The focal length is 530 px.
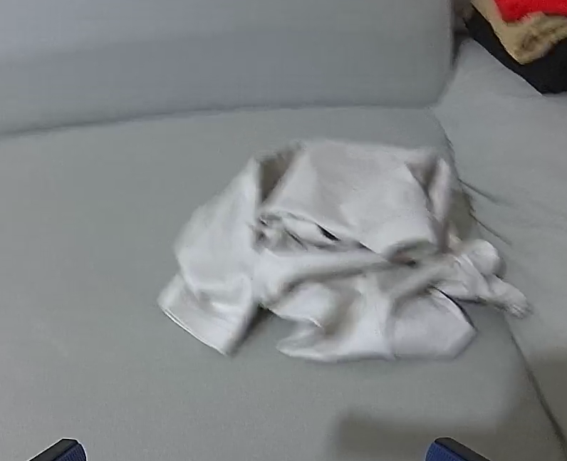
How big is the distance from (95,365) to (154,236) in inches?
5.65

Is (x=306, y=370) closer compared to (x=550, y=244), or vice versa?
(x=306, y=370)

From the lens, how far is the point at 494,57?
64.9cm

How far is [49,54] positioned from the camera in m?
0.635

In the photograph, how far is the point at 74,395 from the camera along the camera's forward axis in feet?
1.140

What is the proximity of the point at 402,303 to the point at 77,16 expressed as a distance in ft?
1.753

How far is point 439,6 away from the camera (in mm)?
638

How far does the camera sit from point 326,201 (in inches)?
16.25

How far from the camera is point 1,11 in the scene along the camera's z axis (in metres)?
0.611

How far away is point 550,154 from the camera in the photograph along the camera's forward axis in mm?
509

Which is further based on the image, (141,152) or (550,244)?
(141,152)

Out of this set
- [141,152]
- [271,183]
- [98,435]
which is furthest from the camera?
[141,152]

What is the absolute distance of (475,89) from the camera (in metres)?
0.630

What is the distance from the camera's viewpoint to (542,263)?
43.2 cm

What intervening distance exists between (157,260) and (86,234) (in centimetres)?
8.5

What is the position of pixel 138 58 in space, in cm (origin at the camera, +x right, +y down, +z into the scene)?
(-17.9, -22.3, 64.5)

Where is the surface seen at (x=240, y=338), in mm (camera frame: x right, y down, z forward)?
(-32, 79, 389)

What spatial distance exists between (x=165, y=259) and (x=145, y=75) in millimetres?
310

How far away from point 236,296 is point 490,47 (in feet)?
1.632

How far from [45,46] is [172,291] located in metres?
0.423

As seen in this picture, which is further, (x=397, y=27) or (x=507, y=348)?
(x=397, y=27)

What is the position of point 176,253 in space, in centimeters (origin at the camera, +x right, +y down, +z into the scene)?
(-9.2, 1.9, 45.6)

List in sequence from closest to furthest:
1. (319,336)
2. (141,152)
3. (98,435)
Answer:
(98,435) < (319,336) < (141,152)
